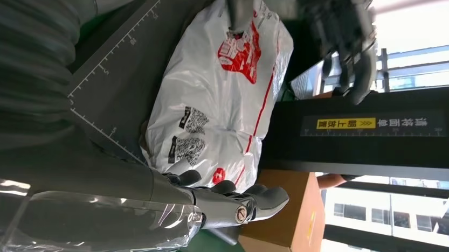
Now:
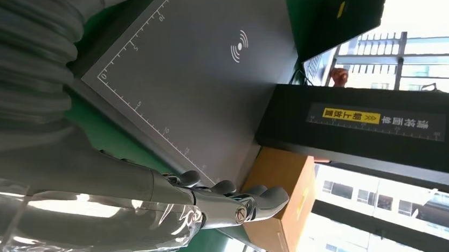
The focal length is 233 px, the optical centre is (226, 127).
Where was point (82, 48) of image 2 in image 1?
hidden
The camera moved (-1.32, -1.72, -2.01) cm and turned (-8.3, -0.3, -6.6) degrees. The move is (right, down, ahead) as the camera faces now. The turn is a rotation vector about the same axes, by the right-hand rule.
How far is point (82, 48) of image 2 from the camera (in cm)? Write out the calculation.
Same point in image 1: hidden, so can't triangulate
Depth ~ 19.9 cm
